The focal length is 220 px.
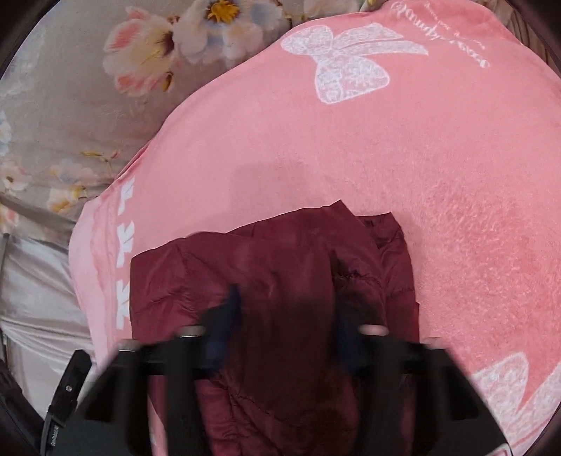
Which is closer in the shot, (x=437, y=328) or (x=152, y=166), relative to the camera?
(x=437, y=328)

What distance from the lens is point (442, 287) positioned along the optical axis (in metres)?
0.138

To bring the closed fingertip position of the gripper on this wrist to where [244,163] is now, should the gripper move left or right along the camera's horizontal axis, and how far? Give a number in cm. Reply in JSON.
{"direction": "left", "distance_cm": 5.3}

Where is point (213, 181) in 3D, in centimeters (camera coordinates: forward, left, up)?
(31.3, 10.5, 8.2)

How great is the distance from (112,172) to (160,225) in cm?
36.0

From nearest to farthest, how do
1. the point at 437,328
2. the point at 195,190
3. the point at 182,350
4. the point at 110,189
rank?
the point at 182,350 → the point at 437,328 → the point at 195,190 → the point at 110,189

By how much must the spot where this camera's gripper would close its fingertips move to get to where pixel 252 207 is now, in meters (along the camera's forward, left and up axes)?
(0.129, 0.035, 0.070)

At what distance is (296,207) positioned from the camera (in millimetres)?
228

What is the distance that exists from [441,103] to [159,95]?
0.533 metres

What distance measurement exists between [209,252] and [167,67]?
441 mm

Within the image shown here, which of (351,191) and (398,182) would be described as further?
(351,191)

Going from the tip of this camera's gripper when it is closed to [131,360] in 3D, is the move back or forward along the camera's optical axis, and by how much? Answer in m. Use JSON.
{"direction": "back", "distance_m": 0.074}

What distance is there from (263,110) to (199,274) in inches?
10.61

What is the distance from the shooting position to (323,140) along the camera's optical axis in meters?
0.234

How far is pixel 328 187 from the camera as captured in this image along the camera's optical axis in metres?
0.216

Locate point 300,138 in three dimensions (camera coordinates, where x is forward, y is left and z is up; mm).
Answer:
(251, -24, 121)

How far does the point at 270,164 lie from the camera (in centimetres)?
26.3

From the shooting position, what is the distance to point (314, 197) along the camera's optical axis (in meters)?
0.220

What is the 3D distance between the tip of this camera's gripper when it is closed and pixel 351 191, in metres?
0.127

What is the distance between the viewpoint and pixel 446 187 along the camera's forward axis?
154 millimetres

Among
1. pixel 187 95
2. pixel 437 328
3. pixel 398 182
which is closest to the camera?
pixel 437 328

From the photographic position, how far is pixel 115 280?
16.87 inches

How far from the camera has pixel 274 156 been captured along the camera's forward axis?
0.263 meters

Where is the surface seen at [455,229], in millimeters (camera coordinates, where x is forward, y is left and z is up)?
(142, -150, 5)

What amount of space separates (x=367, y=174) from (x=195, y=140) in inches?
12.51

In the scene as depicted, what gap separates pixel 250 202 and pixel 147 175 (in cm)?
35.3

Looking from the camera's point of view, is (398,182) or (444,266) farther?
(398,182)
